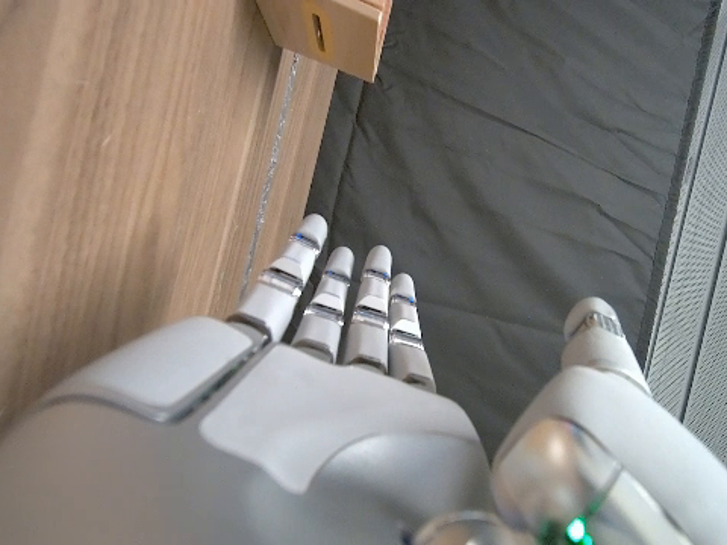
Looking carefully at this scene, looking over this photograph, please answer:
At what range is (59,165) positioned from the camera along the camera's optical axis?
13.8 centimetres

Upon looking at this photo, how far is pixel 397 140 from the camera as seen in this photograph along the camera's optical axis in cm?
66.8

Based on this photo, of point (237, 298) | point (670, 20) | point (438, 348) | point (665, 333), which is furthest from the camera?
point (665, 333)

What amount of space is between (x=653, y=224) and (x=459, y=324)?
1.742 feet

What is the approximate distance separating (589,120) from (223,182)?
0.795 meters

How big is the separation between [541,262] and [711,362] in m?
1.076

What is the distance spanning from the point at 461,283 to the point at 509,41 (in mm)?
488

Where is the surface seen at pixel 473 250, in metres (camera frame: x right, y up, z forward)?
(0.231, 0.042, 0.677)

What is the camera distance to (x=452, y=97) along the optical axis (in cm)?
67.9

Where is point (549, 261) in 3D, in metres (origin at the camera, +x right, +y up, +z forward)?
(0.408, 0.023, 0.691)

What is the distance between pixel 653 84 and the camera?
72.5cm

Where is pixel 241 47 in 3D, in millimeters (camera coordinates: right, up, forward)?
(-82, 144, 252)

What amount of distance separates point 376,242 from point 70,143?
540 mm

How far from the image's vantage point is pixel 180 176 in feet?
0.705

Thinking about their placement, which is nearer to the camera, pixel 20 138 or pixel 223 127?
pixel 20 138

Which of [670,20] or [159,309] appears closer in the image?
[159,309]

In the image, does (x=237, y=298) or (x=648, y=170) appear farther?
(x=648, y=170)

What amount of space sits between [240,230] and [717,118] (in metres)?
1.996

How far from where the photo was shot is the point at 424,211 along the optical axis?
0.671 m

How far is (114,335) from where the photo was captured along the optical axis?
190 mm

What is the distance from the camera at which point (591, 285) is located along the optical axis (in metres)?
0.699

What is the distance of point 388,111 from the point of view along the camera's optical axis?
667 mm

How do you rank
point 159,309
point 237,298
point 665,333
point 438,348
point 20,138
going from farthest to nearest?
point 665,333, point 438,348, point 237,298, point 159,309, point 20,138
